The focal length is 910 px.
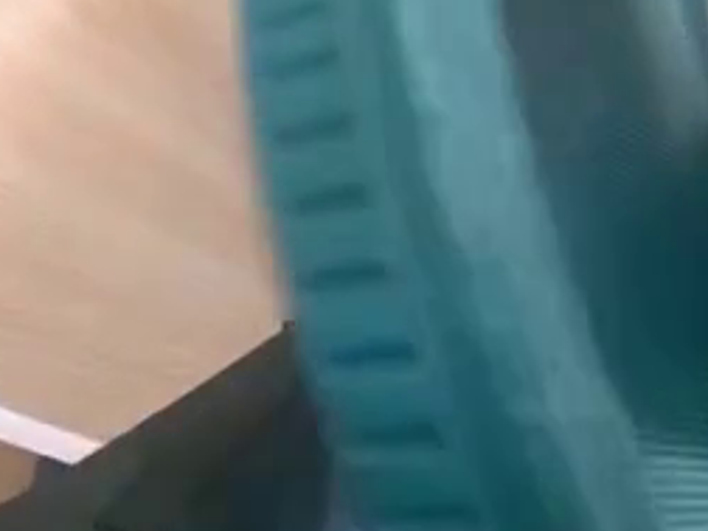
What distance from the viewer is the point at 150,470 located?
7.1cm

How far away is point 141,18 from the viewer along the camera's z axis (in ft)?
0.967

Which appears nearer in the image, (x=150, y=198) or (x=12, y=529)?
(x=12, y=529)

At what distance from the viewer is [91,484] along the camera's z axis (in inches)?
2.74

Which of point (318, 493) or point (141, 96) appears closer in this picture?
point (318, 493)

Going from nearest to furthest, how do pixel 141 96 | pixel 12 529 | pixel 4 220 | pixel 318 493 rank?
pixel 12 529 < pixel 318 493 < pixel 4 220 < pixel 141 96

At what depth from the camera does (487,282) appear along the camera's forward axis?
70mm

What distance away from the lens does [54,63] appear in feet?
0.850

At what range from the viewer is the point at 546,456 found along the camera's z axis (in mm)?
73

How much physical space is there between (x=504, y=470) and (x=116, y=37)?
0.789 ft

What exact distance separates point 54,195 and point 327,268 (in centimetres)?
18.0

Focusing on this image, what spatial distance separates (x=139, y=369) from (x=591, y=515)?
17.2cm

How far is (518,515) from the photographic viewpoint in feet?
0.244

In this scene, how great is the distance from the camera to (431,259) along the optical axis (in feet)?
0.229

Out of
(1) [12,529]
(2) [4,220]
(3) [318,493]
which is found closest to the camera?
(1) [12,529]

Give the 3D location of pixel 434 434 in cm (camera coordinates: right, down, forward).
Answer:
(0.7, 1.3, 7.4)

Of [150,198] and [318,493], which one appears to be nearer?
[318,493]

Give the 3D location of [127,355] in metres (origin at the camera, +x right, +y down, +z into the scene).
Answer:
(-0.054, 0.022, 0.231)

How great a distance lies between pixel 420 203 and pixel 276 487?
0.032m

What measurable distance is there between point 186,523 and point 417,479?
0.020 metres

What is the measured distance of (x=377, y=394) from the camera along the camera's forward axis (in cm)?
7.4

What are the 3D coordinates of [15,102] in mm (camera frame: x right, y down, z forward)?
(-86, -42, 243)

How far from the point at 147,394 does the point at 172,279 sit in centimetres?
3.7
